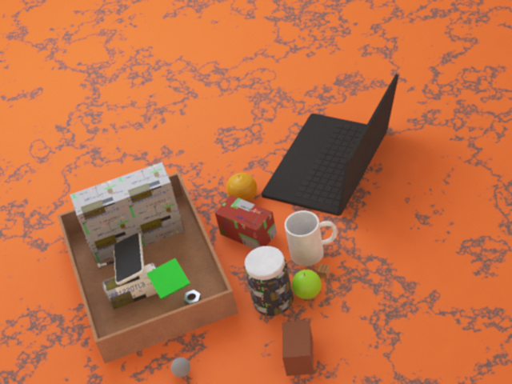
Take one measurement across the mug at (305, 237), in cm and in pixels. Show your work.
Real span ≈ 11.3 cm
Endpoints: (294, 262), (316, 216)
Apparent span = √((316 − 294)² + (262 − 216)²) = 51 px
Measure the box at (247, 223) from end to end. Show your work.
Real span ≈ 14.0 cm
Endpoints: (217, 210), (274, 235)
Apparent span = √((274 − 217)² + (235 − 210)²) = 62 px
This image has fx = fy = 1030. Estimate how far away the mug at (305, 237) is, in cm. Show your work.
Depth = focal length × real span ÷ apparent span = 1030 × 11.3 ÷ 51 = 228.2 cm
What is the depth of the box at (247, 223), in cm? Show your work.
Depth = focal length × real span ÷ apparent span = 1030 × 14.0 ÷ 62 = 232.6 cm
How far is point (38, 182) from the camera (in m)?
2.589
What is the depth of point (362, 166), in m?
2.366
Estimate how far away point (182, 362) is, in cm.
208.5
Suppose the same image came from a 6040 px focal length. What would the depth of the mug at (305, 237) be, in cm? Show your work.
Depth = focal length × real span ÷ apparent span = 6040 × 11.3 ÷ 51 = 1338.3 cm
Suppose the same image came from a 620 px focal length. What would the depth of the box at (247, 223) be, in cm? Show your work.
Depth = focal length × real span ÷ apparent span = 620 × 14.0 ÷ 62 = 140.0 cm
